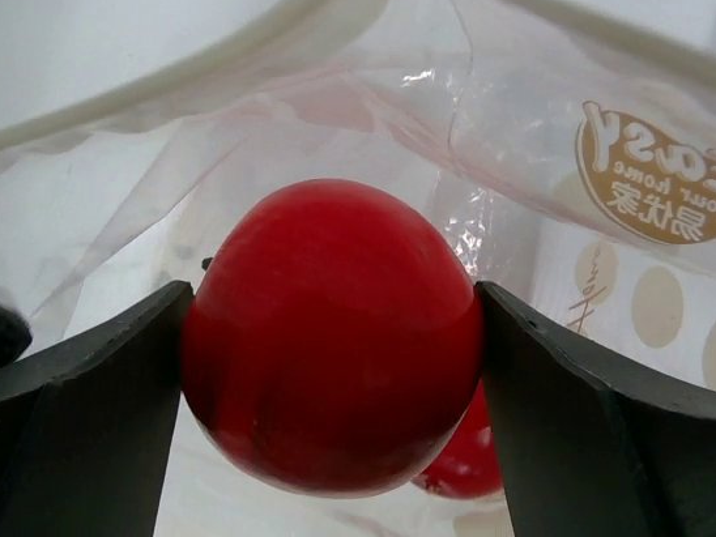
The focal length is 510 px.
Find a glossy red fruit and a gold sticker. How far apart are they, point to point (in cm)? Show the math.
Glossy red fruit: pixel (331, 353), depth ≈ 10.6 cm
Gold sticker: pixel (677, 194), depth ≈ 26.5 cm
Difference across the image ≈ 18.2 cm
Depth difference = 26.5 - 10.6 = 15.9 cm
Total distance = √(difference across the image² + depth difference²) = √(18.2² + 15.9²) = 24.2 cm
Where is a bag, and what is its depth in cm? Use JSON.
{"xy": [580, 152], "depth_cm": 27.3}
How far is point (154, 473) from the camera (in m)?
0.117
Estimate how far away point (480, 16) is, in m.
0.284
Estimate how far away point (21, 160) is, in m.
0.315
